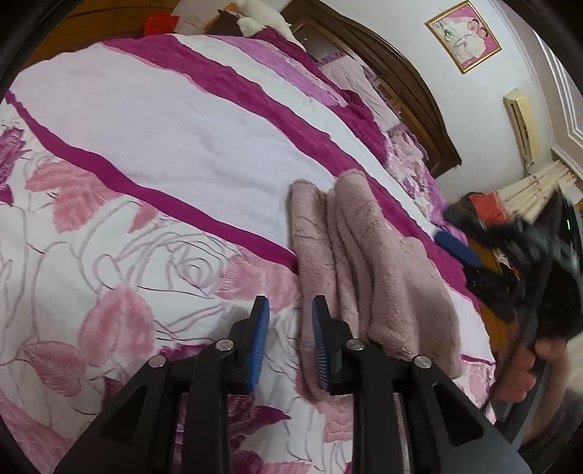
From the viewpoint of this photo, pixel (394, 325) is 0.127 meters away.
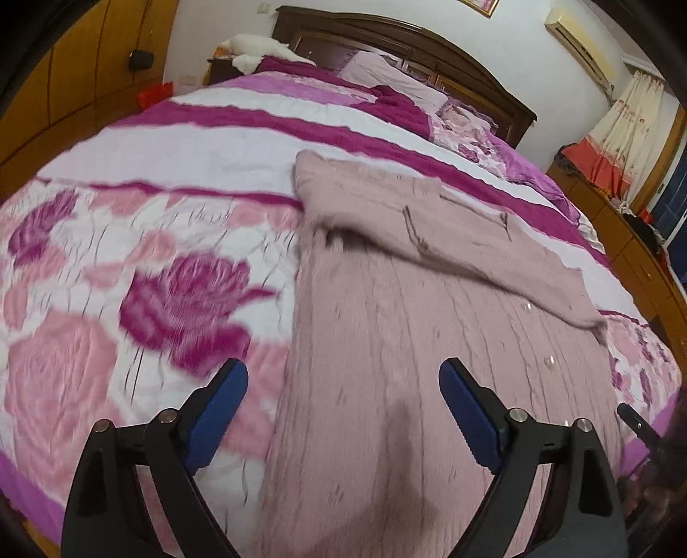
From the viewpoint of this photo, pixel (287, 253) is 0.193 meters away.
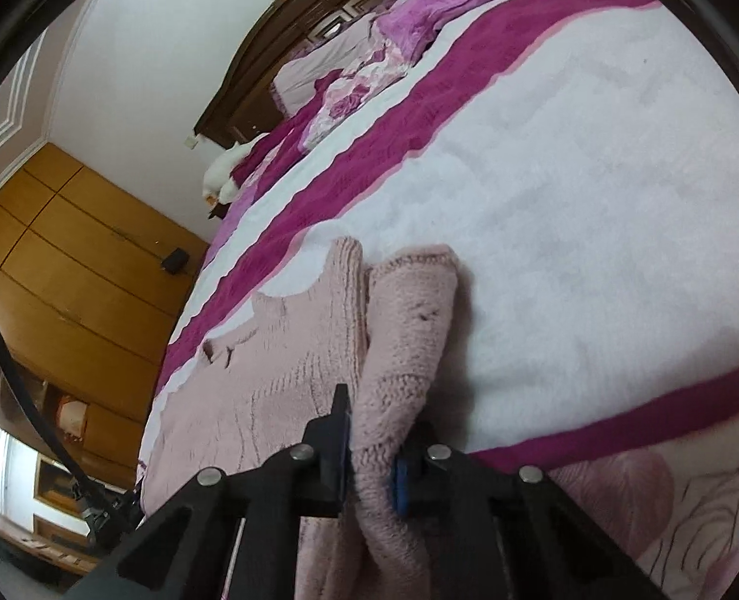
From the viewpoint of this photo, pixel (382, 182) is 0.212 meters away.
